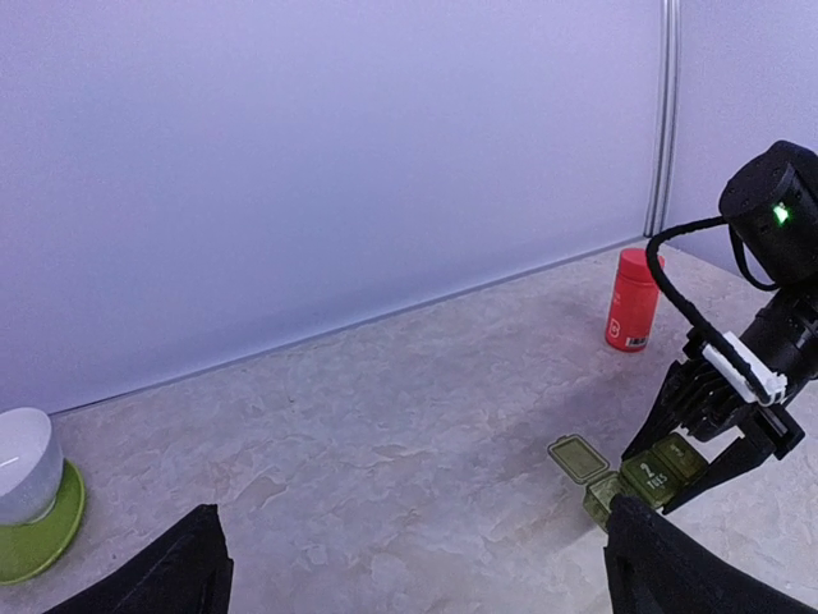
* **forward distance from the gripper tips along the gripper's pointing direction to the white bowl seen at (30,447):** 15 cm
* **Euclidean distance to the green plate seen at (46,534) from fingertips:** 37 cm
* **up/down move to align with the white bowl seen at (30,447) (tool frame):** down: 16 cm
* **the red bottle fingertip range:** 43 cm
